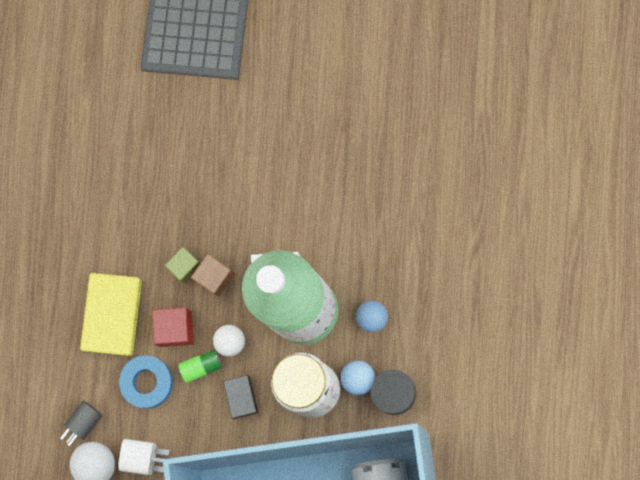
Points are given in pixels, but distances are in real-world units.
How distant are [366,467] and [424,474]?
0.563 ft

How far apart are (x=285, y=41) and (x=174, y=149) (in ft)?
0.664

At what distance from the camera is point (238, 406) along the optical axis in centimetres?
255.2

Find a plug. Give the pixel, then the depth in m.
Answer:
[82, 422], 2.564 m

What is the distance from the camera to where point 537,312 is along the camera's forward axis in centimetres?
254.6

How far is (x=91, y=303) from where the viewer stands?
8.485 ft

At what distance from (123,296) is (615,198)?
0.639 meters

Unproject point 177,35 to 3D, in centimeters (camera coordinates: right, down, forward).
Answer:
(-18.6, -26.8, 263.8)

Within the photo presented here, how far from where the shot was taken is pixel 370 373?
252.5 centimetres

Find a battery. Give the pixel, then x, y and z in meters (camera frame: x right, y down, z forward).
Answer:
(200,365), at (-0.152, 0.159, 2.559)

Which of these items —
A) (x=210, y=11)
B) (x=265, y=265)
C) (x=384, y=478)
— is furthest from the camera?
(x=210, y=11)

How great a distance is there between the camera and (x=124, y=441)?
255.3 cm

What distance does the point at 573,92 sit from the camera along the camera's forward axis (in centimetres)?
258.2

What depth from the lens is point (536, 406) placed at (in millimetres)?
2528

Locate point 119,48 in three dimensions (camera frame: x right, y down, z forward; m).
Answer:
(-0.265, -0.253, 2.661)

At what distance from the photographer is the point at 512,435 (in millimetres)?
2526

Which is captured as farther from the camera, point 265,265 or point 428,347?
point 428,347

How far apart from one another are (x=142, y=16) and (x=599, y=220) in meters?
0.657
